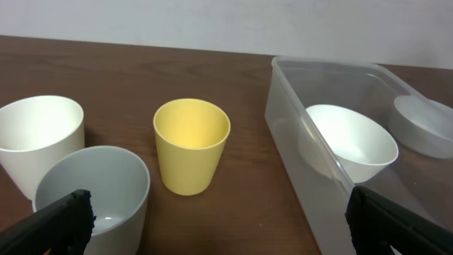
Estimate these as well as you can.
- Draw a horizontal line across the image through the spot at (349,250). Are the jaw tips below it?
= no
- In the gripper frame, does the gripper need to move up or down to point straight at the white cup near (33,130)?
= down
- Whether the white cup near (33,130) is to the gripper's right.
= no
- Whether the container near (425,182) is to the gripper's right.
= yes
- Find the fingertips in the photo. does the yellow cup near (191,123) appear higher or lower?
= higher
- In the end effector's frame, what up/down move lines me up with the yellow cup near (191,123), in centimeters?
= 7.7 down
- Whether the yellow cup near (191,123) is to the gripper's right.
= no
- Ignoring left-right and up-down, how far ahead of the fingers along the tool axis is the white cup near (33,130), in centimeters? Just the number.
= 15.7
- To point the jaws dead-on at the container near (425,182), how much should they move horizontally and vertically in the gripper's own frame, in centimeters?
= 25.9 right; 15.3 down
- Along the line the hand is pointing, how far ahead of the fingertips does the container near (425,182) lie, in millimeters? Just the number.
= 181
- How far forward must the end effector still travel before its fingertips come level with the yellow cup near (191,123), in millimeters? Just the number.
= 192
